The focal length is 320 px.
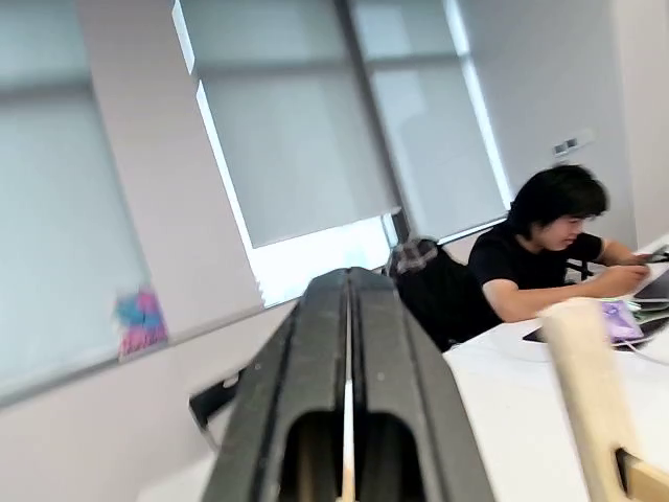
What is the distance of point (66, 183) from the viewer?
144.4 centimetres

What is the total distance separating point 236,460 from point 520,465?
1.470 ft

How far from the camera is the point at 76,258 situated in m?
1.437

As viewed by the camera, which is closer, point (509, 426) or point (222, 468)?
point (222, 468)

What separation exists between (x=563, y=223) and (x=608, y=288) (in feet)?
0.748

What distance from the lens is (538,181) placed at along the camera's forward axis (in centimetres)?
94.6

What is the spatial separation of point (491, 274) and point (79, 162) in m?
1.812

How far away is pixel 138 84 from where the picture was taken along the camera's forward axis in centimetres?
151.4

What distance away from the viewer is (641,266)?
849 millimetres

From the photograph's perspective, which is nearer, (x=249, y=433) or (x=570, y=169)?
(x=249, y=433)

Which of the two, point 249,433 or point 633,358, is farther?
point 633,358

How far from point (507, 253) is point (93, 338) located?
172.6cm

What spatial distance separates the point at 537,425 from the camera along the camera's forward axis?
1.414 feet

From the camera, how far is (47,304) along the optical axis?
1.386m

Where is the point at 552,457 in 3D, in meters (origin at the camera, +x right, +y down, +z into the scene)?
(0.250, 0.224, 0.371)

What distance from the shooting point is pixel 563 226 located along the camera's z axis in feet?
2.995

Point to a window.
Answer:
(294, 145)

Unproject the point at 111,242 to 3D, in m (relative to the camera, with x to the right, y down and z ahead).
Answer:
(-1.066, -0.113, 1.486)
